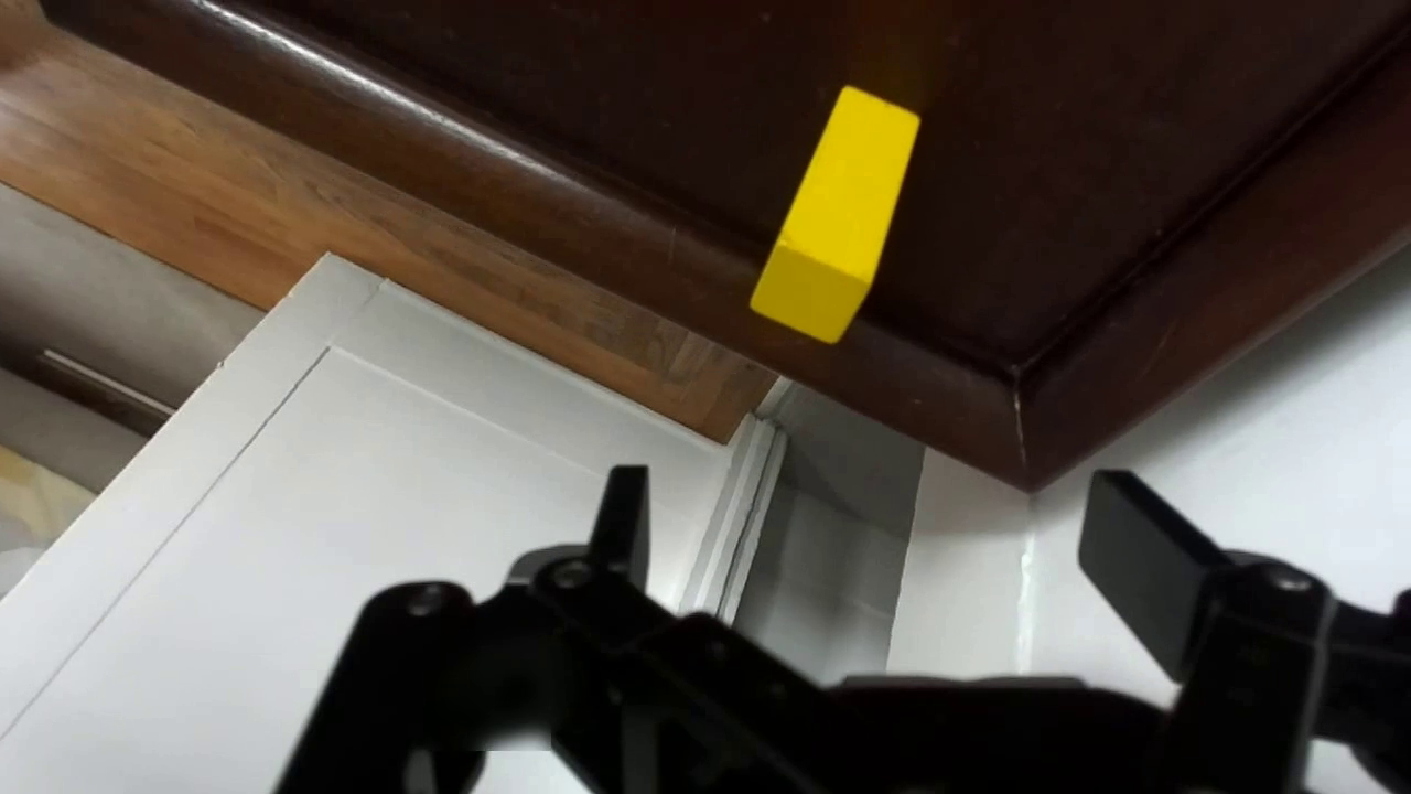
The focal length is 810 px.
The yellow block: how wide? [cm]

2.6 centimetres

